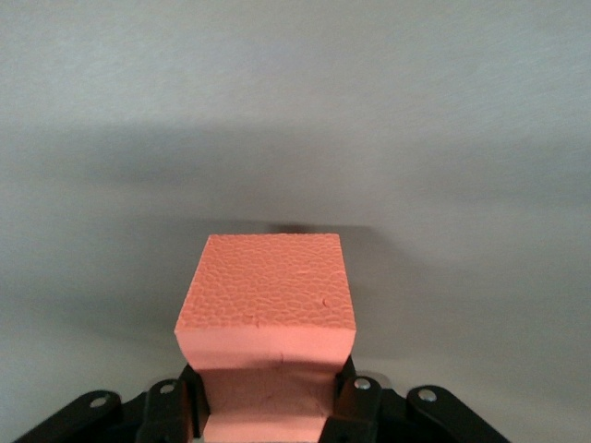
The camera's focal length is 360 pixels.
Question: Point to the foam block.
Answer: [266, 318]

